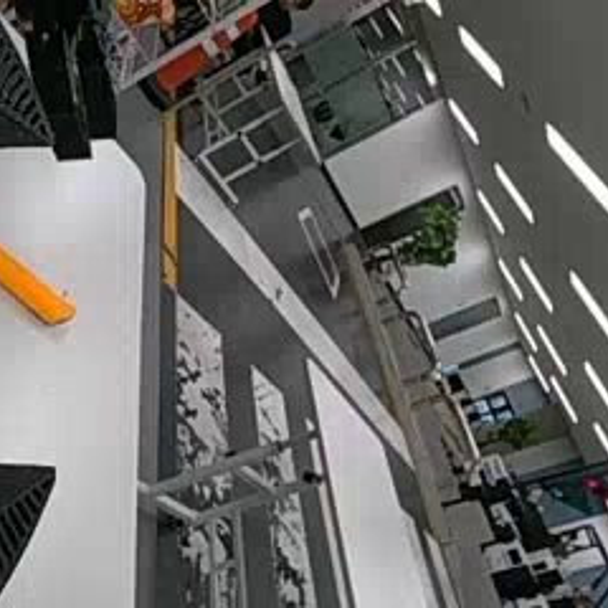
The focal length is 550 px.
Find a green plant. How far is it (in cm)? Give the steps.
Location: (429, 247)
Edge pixels: (429, 206), (429, 262)
Apparent span = 262 − 206 = 56 px
Real span ≈ 80.6 cm
Depth = focal length × real span ÷ apparent span = 550 × 80.6 ÷ 56 = 791.6 cm
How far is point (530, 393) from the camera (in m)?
10.19
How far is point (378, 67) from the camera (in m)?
7.11
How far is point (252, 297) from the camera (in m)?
3.57
